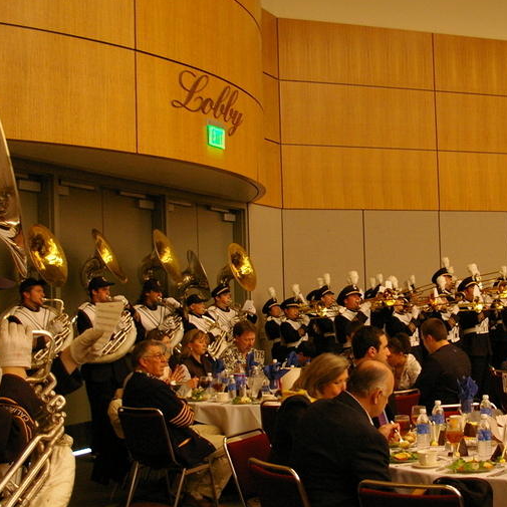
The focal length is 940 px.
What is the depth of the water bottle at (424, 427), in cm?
498.0
